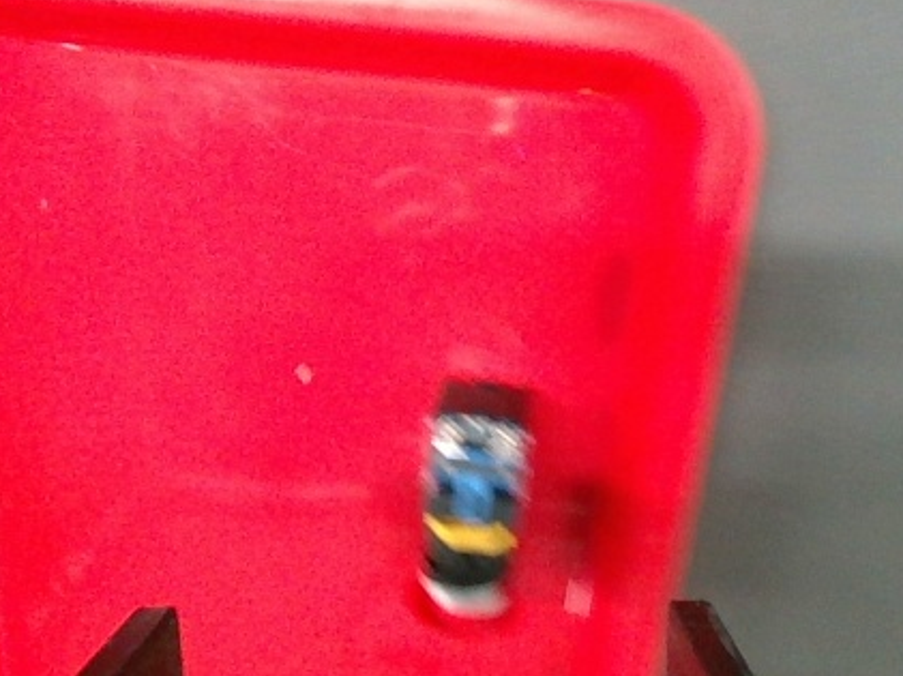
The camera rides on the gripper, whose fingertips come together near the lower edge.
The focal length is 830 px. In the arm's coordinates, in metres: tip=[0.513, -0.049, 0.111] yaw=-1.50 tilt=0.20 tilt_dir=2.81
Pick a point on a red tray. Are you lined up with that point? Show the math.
Red tray: at (217, 357)
Spot straight below the gripper: (466, 485)
Offset right in the image ≈ -0.084 m
Offset up in the image ≈ 0.028 m
Image right, in the arm's axes = (cos(yaw), sin(yaw)) = (cos(-1.50), sin(-1.50)) = (0.071, -0.997)
Image up, in the arm's axes = (-sin(yaw), cos(yaw)) = (0.997, 0.071)
Move = offset right × image right + offset up × image up = -0.084 × (0.071, -0.997) + 0.028 × (0.997, 0.071) = (0.022, 0.086) m
New position = tip + move = (0.513, -0.049) + (0.022, 0.086) = (0.535, 0.037) m
Distance to move = √(0.022² + 0.086²) = 0.089 m
Lined up (within 0.02 m)? 0.089 ≥ 0.02, so no
